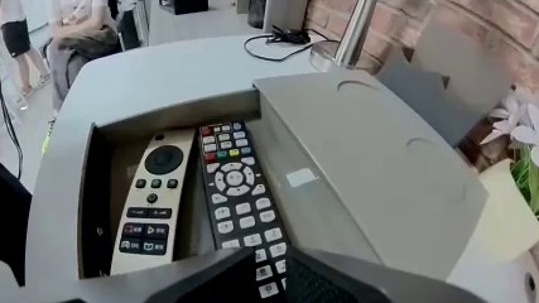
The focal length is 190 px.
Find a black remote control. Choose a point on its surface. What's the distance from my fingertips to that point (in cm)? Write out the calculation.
Where the fingertips would meet: pixel (254, 246), depth ≈ 10.7 cm
Black remote control: pixel (245, 219), depth ≈ 12.8 cm
Ahead = object depth - fingertip depth = 12.8 - 10.7 = 2.1 cm
Right of the fingertips ≈ -0.8 cm
Down from the fingertips ≈ -1.0 cm
Total distance = √(ahead² + right² + down²) = √(2.1² + (-0.8)² + (-1.0)²) = 2.5 cm
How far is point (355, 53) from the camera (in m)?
0.328
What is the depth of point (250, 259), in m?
0.100
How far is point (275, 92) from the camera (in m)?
0.191
